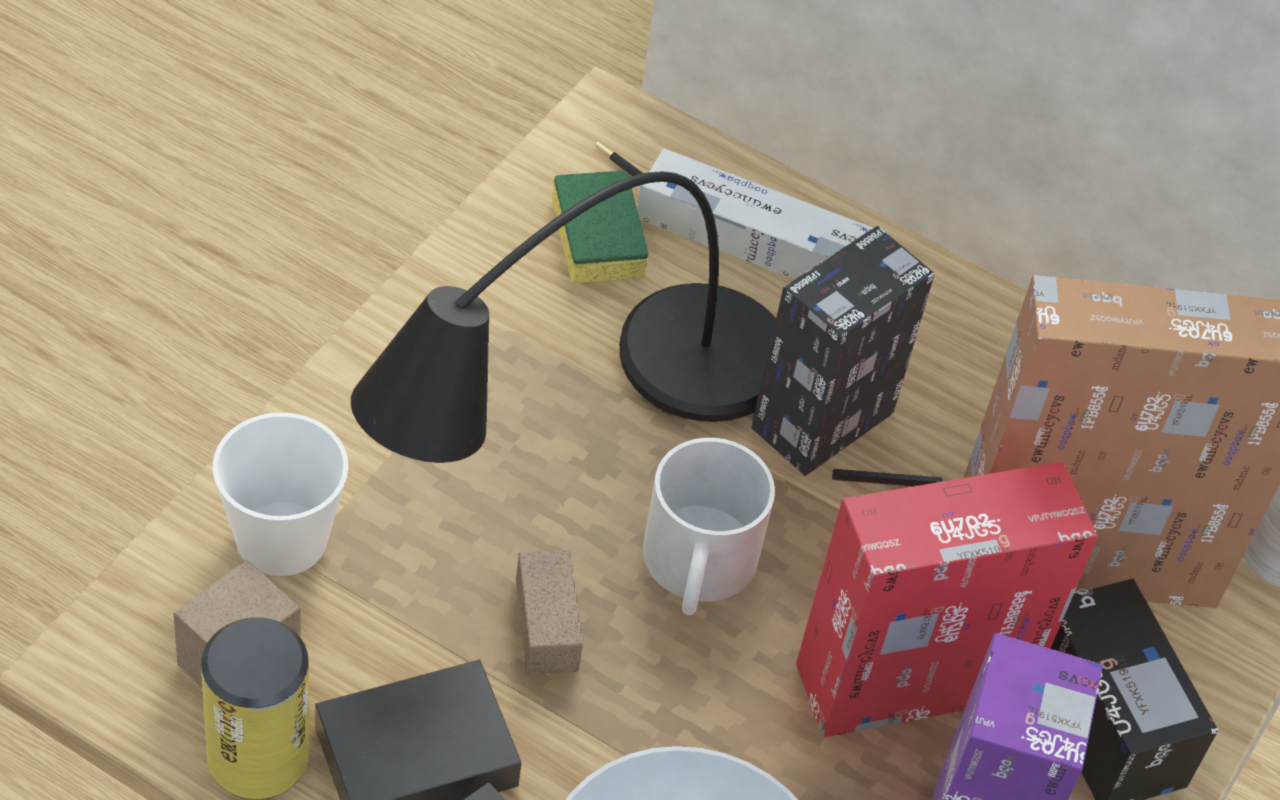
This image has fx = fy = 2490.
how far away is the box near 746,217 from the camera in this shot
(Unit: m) Close to 1.93 m.
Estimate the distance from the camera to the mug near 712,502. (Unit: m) Somewhere near 1.79 m.
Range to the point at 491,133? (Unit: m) 3.32 m from the camera.
